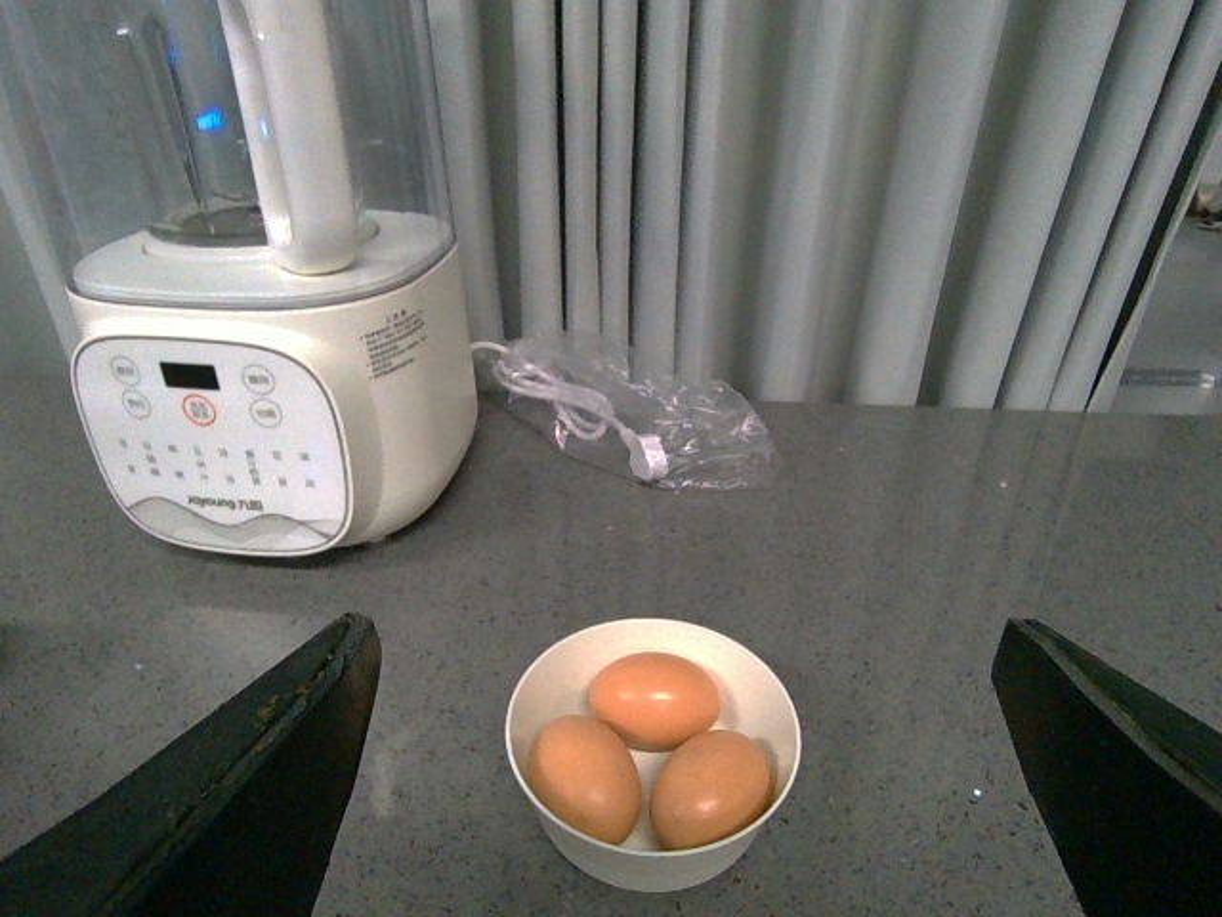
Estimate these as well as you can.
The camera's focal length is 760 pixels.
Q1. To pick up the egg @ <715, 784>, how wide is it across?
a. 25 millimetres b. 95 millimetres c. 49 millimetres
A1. c.

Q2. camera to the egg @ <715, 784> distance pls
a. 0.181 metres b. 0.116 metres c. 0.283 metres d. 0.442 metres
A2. c.

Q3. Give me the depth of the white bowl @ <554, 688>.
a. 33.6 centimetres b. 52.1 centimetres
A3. a.

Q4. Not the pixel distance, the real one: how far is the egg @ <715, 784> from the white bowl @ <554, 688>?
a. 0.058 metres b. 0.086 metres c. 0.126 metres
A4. b.

